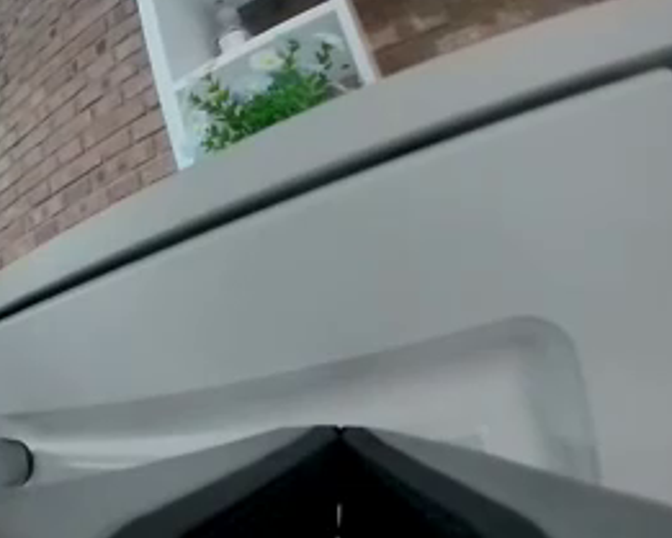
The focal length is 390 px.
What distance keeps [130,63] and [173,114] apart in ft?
1.87

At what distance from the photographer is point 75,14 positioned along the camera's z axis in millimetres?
881

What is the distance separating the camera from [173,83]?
491mm

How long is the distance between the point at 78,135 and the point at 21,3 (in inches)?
25.30

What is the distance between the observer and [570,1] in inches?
23.12

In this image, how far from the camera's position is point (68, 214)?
981 millimetres

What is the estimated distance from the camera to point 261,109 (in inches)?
12.78

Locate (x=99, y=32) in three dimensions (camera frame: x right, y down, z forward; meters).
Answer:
(-0.669, -0.648, 0.868)

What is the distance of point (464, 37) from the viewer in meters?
0.65

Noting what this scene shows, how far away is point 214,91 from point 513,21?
626 mm

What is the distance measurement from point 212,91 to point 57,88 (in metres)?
0.99

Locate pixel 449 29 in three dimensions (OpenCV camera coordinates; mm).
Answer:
(224, -466, 658)

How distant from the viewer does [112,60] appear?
0.87m

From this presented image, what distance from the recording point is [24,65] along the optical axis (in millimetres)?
961

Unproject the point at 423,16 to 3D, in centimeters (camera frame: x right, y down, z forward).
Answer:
(17.5, -49.8, 66.4)

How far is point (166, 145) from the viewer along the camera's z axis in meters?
0.86

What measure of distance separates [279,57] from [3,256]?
4.345 ft
